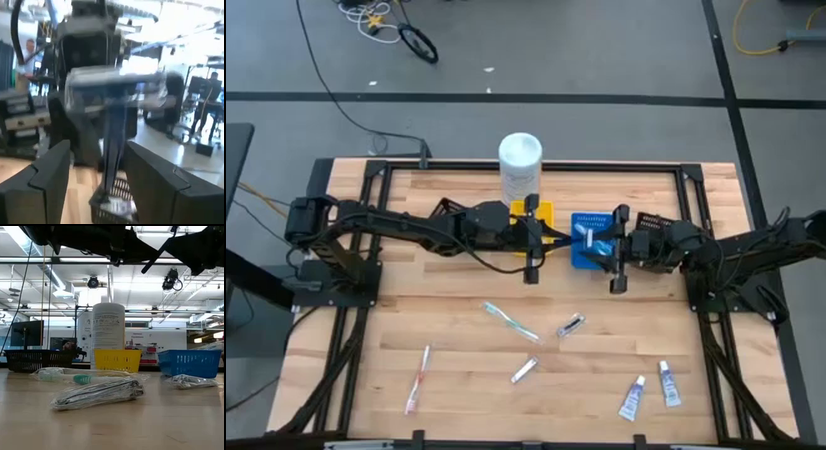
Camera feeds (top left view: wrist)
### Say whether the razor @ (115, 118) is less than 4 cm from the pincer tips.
Yep.

